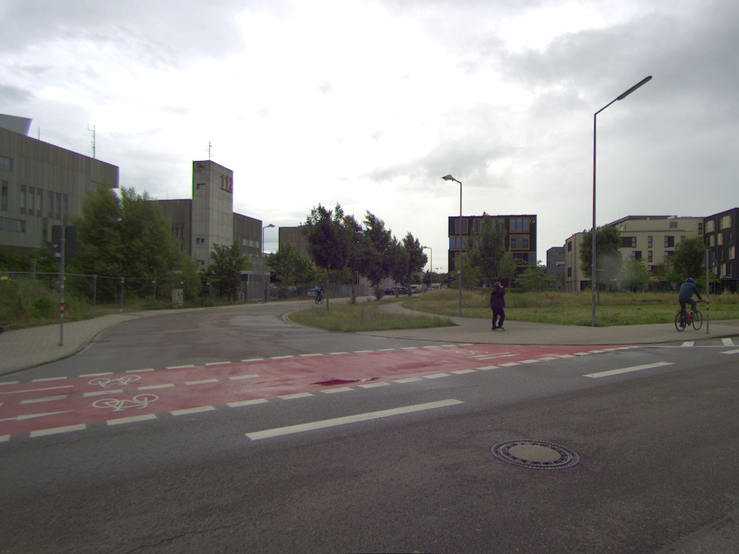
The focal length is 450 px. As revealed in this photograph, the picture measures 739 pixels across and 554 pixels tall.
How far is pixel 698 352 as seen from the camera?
33.9 feet

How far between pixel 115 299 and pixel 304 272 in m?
25.4

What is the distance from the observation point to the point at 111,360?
9790 mm

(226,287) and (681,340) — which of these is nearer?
(681,340)

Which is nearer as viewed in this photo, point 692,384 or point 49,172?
point 692,384

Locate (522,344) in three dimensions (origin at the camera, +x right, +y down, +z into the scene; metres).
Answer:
(4.15, 1.76, 12.14)

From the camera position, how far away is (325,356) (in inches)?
394

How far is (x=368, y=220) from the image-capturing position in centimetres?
4778

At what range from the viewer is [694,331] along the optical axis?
49.0 ft

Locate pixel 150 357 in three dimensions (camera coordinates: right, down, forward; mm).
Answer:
(-4750, 1680, 10161)

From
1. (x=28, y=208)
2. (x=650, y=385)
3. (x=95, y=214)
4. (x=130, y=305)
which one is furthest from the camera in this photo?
(x=28, y=208)

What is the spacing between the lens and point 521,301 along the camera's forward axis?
34.9 metres

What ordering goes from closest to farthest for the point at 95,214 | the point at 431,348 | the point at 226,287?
the point at 431,348, the point at 95,214, the point at 226,287

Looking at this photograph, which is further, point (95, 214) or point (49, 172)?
point (49, 172)

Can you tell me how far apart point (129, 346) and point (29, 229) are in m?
77.7

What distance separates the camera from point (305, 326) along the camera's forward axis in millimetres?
17663

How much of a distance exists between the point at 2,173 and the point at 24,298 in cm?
6535

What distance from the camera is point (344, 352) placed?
412 inches

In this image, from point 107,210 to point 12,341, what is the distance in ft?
76.8

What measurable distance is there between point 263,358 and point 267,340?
121 inches

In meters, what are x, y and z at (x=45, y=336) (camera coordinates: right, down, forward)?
(-9.67, 1.73, 14.20)

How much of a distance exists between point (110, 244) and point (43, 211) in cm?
5629

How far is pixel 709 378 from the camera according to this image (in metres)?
7.36
